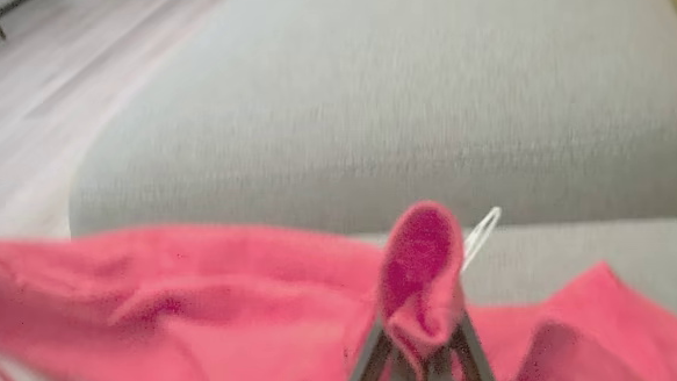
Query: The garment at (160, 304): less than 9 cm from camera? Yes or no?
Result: no
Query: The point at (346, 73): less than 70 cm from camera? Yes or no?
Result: yes
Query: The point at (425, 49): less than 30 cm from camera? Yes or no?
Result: no
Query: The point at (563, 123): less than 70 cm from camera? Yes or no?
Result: yes
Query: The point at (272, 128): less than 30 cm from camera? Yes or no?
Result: no
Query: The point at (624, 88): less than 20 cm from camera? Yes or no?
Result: no
